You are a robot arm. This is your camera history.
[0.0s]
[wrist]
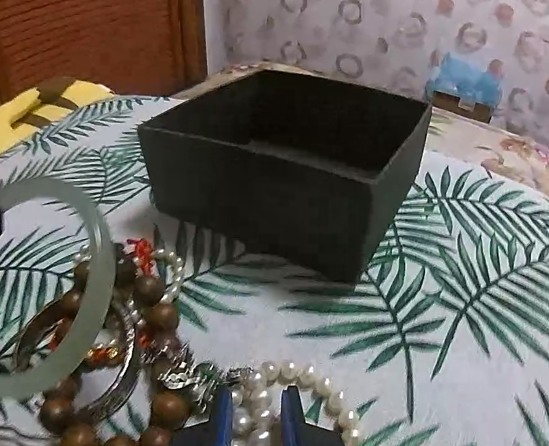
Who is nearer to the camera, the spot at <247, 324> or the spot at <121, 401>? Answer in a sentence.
Of the two, the spot at <247, 324> and the spot at <121, 401>, the one nearest the camera is the spot at <121, 401>.
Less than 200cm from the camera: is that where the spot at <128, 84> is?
yes
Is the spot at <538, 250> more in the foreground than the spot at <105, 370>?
no
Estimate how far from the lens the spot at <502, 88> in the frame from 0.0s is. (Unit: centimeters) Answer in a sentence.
The spot at <502, 88> in the frame from 0.0s appears at a camera distance of 163.4cm.
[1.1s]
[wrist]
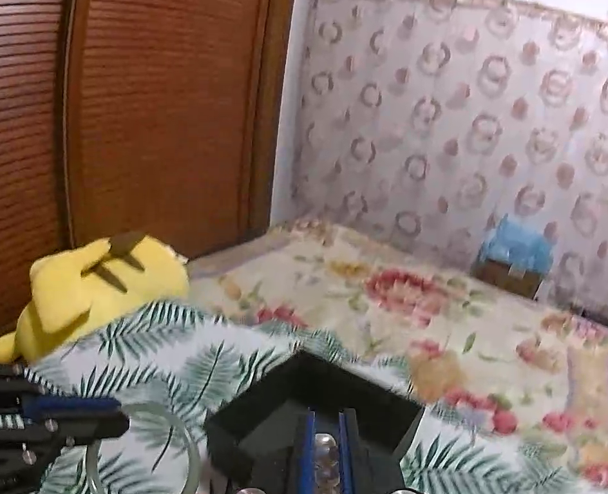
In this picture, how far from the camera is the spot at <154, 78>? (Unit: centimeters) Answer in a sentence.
The picture puts the spot at <154, 78> at a depth of 97.2cm.
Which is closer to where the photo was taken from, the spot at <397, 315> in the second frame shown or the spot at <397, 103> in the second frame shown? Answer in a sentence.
Checking the spot at <397, 315> in the second frame shown against the spot at <397, 103> in the second frame shown, the one with less depth is the spot at <397, 315> in the second frame shown.
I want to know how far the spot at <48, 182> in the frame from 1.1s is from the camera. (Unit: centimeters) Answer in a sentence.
The distance between the lens and the spot at <48, 182> in the frame from 1.1s is 82.0cm.
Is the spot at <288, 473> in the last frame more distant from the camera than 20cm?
no
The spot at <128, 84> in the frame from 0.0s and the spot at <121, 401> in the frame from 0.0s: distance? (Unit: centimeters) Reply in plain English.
Straight-line distance, the spot at <128, 84> in the frame from 0.0s to the spot at <121, 401> in the frame from 0.0s: 118.3cm.
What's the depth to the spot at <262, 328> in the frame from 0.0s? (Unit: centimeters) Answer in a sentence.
The distance between the lens and the spot at <262, 328> in the frame from 0.0s is 15.6cm.
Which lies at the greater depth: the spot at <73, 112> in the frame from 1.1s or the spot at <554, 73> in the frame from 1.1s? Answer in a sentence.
Of the two, the spot at <73, 112> in the frame from 1.1s and the spot at <554, 73> in the frame from 1.1s, the farther is the spot at <554, 73> in the frame from 1.1s.
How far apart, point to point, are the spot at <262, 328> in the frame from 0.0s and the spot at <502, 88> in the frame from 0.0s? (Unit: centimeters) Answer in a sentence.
The spot at <502, 88> in the frame from 0.0s lies at a distance from the spot at <262, 328> in the frame from 0.0s of about 204.2cm.
